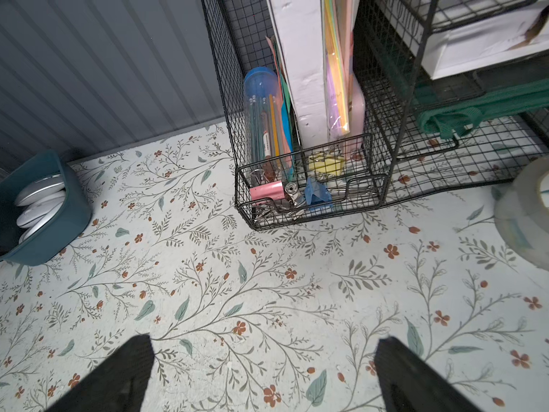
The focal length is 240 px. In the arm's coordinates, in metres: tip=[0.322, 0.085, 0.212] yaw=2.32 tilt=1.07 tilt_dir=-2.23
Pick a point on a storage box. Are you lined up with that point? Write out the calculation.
Storage box: pixel (545, 24)
Where the gripper would land if it went straight down: (318, 371)
Gap right in the image ≈ 0.217 m
Gap up in the image ≈ 0.212 m
Image right, in the arm's axes = (cos(yaw), sin(yaw)) = (cos(2.32), sin(2.32)) = (-0.681, 0.732)
Image up, in the arm's axes = (-sin(yaw), cos(yaw)) = (-0.732, -0.681)
Move = gap right × image right + gap up × image up = 0.217 × (-0.681, 0.732) + 0.212 × (-0.732, -0.681) = (-0.303, 0.014) m
New position = tip + move = (0.322, 0.085) + (-0.303, 0.014) = (0.019, 0.099) m
Length of the move = √((-0.303)² + 0.014²) = 0.303 m
Lined up (within 0.02 m)? 0.303 ≥ 0.02, so no
